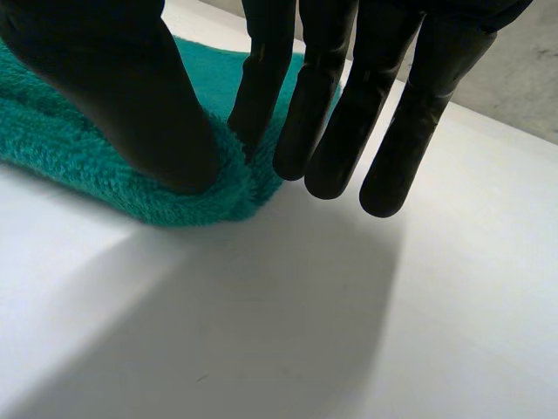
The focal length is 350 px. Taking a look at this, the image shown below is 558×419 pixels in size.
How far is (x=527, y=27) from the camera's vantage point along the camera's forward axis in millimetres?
493

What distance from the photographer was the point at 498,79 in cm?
53.4

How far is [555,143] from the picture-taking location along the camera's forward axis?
53.4cm

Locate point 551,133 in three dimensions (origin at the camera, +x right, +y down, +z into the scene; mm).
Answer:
(432, -115, 533)

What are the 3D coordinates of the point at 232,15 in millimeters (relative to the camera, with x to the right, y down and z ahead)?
(-81, -357, 637)

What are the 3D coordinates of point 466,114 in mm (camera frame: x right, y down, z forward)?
(293, -142, 526)

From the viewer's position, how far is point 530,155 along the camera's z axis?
1.478ft

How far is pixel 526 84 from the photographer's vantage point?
52.1cm

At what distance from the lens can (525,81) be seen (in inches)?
20.48

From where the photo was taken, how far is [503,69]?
52.5 centimetres

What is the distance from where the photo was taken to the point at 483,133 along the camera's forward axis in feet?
1.55

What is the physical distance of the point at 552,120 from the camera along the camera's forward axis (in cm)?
52.6
